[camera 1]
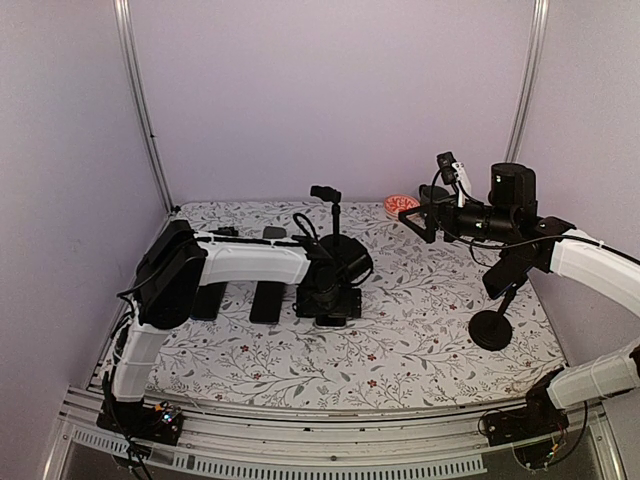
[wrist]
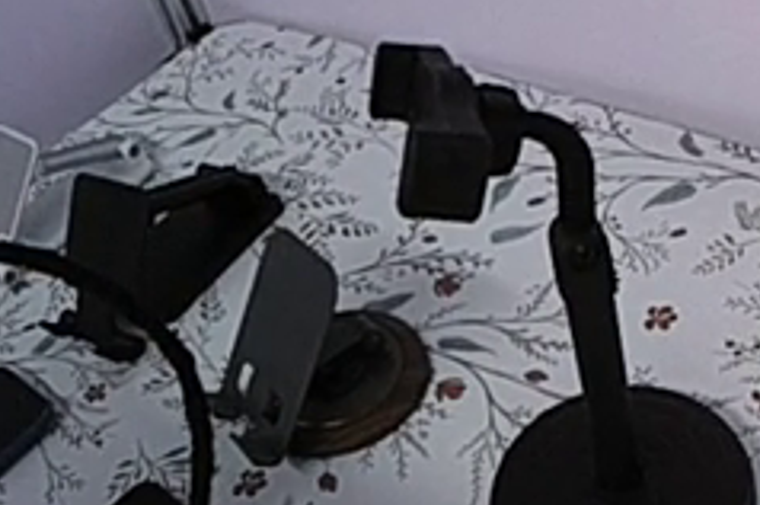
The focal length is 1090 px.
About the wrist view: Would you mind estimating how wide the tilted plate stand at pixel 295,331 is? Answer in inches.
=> 3.5 in
